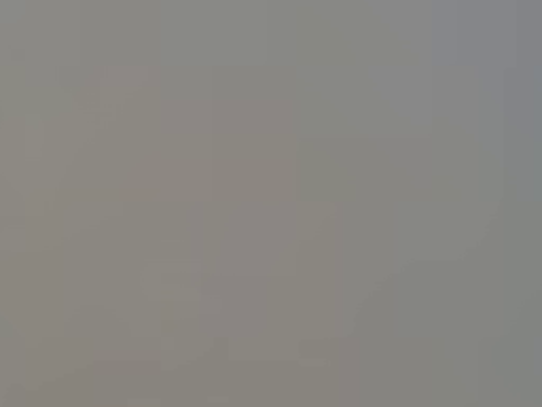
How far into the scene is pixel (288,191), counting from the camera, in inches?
Approx. 16.1 inches.
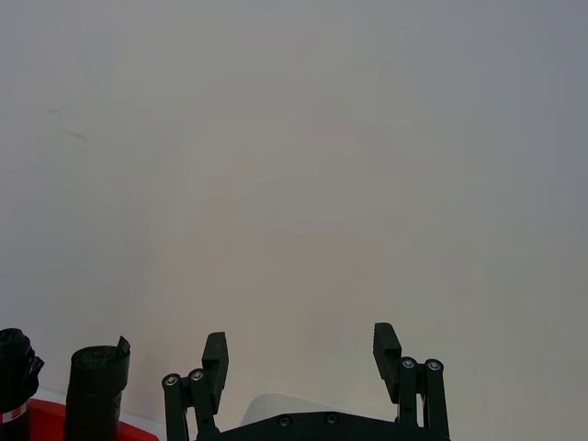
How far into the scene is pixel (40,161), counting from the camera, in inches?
Approx. 17.0 inches.
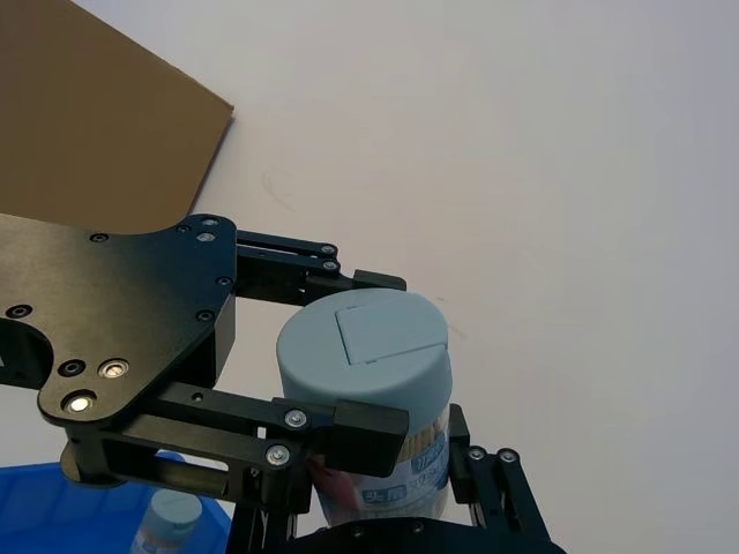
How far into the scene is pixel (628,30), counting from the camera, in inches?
Approx. 17.0 inches.
